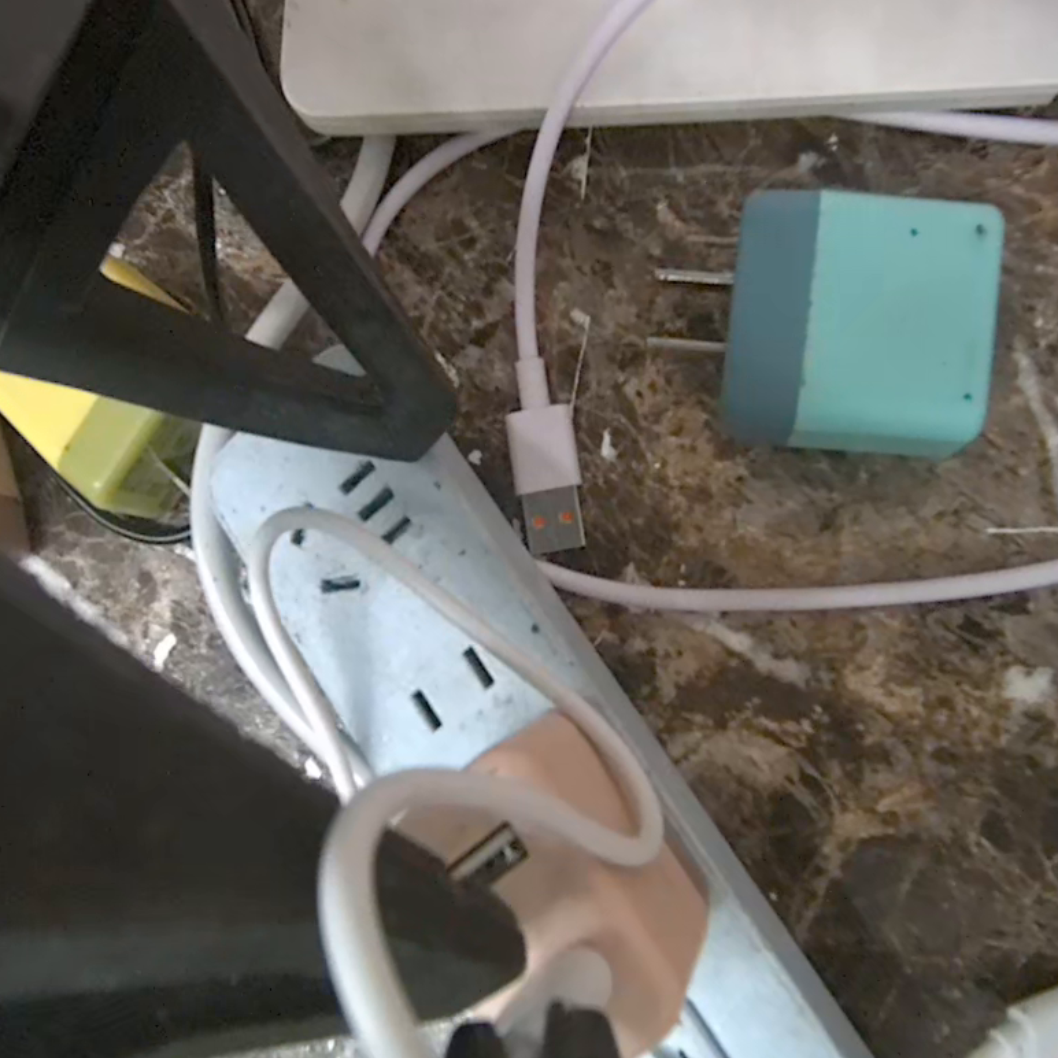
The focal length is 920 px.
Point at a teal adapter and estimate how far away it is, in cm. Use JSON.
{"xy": [866, 280], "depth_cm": 16.3}
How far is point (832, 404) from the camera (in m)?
0.163
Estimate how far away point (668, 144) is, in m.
0.200
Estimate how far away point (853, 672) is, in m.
0.184
